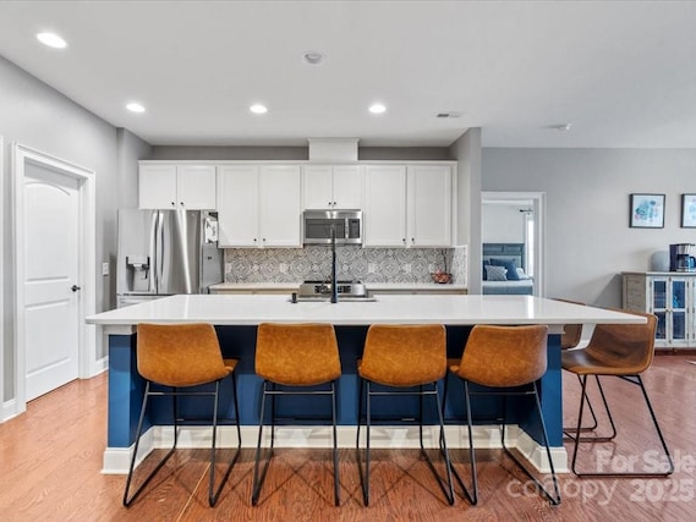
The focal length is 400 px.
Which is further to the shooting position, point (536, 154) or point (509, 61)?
point (536, 154)

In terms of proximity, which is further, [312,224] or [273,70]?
[312,224]

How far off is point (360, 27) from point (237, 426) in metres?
2.48

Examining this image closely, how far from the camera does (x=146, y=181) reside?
466cm

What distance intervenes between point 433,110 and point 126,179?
3.38 meters

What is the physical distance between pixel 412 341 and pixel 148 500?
4.96 ft

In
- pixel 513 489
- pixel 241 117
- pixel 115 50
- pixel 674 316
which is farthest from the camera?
pixel 674 316

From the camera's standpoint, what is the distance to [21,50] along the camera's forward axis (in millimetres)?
2650

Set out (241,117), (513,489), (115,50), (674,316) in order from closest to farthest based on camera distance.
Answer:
(513,489) → (115,50) → (241,117) → (674,316)

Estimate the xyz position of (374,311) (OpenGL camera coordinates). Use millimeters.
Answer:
(150, -287, -2294)

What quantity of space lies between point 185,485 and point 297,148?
395 cm

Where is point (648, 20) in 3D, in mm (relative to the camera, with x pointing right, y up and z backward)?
(1788, 1437, -2458)

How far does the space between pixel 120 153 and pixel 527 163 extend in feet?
16.2

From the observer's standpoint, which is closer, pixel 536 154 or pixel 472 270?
pixel 472 270

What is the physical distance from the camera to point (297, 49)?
106 inches

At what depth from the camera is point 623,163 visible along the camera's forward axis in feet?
17.7

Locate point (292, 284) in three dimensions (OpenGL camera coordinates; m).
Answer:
(-0.67, -0.28, -4.78)

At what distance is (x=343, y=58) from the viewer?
110 inches

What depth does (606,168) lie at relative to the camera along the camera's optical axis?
537 centimetres

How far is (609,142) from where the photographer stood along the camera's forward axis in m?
5.10

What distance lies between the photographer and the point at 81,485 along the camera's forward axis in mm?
2022

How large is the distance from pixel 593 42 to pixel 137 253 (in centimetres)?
422

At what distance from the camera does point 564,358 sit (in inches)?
96.9
